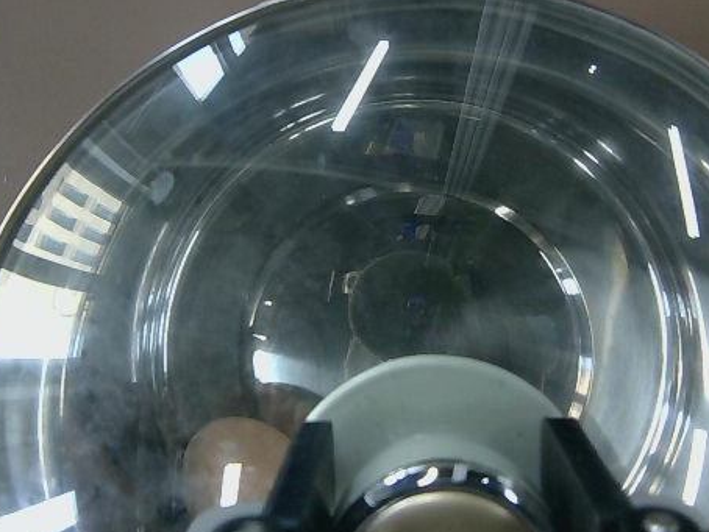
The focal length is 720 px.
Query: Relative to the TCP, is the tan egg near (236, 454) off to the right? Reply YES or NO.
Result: NO.
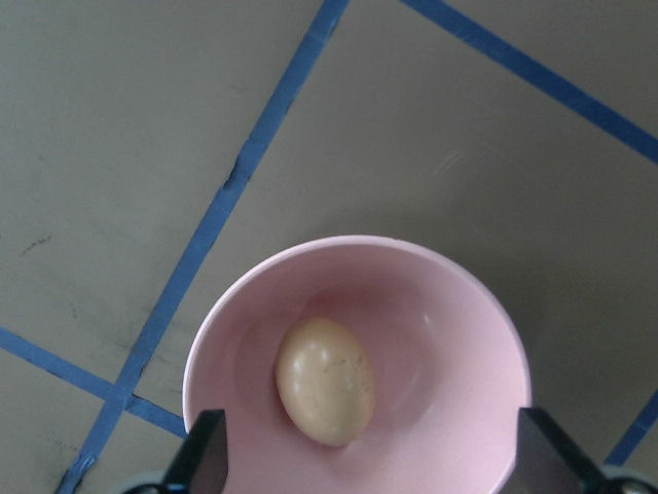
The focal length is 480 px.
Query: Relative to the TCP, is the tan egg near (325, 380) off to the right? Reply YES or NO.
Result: NO.
